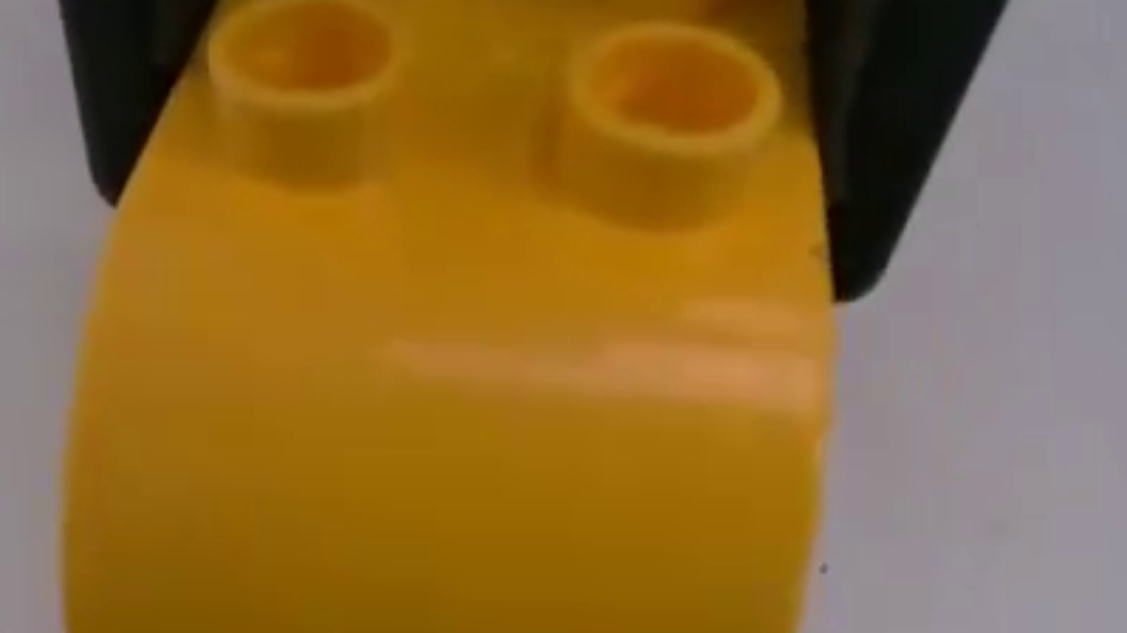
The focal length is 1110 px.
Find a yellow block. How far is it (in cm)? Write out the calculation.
Position in the image: (450, 422)
Edge pixels: (105, 255), (829, 359)
Size in pixels = √((829 - 105)² + (359 - 255)²) = 731 px
Actual size ≈ 3.2 cm
Distance from the camera = focal length × actual size / size in pixels = 1110 × 3.2 / 731 = 4.9 cm
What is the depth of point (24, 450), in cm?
12.8
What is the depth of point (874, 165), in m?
0.053
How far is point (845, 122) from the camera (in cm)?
5.2
